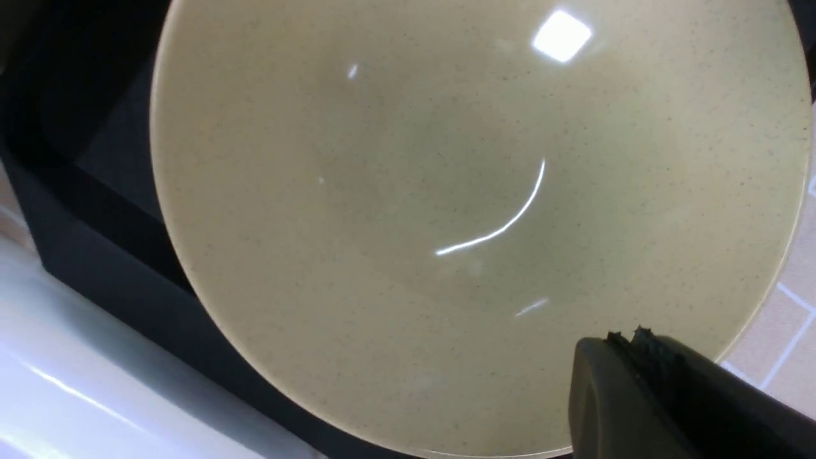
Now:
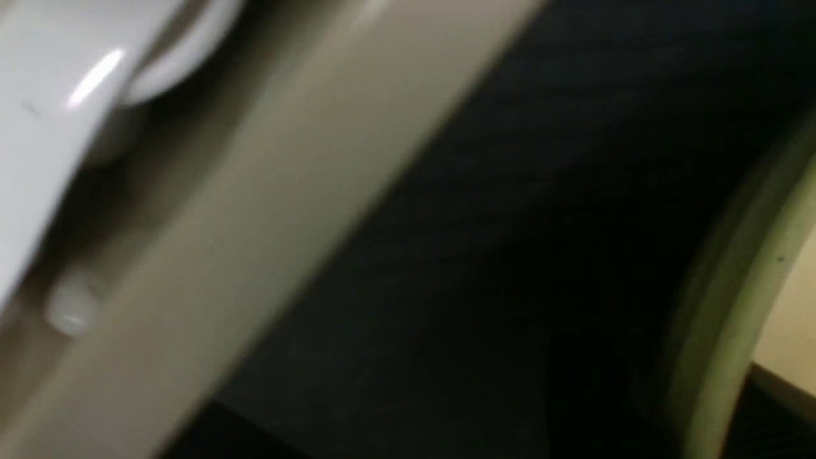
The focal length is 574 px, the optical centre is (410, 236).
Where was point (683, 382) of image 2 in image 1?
on the gripper
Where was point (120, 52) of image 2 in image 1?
out of view
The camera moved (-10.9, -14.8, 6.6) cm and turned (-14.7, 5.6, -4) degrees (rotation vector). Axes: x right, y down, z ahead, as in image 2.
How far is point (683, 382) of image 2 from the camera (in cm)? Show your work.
In image 1: it moves with the camera, so can't triangulate
Depth by eye ≈ 8.6 cm
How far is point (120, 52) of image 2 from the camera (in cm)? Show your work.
In image 1: out of view, so can't triangulate
Depth by eye ≈ 6.8 cm
